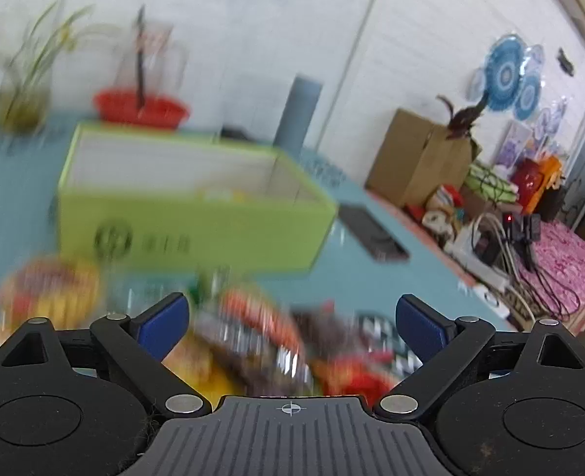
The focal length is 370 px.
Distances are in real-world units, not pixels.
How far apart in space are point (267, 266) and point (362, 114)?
68.1 cm

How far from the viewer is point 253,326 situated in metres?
0.221

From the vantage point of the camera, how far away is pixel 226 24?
25.67 inches

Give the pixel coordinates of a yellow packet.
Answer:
[224, 193]

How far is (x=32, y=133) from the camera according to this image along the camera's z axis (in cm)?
48.1

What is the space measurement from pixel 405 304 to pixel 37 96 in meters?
0.633

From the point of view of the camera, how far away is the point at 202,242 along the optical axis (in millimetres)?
341

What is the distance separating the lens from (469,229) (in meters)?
0.831

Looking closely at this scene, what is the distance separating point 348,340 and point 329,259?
17.9 cm

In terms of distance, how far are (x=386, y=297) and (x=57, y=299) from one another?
0.365 m

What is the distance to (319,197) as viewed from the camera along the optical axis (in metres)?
0.413

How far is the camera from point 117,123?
537 mm

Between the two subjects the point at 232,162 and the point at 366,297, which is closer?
the point at 366,297

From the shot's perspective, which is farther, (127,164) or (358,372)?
(127,164)

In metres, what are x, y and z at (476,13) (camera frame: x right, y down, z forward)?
(0.578, -0.686, 0.872)

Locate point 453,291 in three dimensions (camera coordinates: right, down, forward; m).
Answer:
(0.244, 0.084, 0.514)

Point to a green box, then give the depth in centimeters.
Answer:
(191, 219), 32.1 centimeters

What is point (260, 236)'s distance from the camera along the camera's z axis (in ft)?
1.207

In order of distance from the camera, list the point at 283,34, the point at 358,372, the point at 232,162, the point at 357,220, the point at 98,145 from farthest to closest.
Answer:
the point at 283,34, the point at 357,220, the point at 232,162, the point at 98,145, the point at 358,372
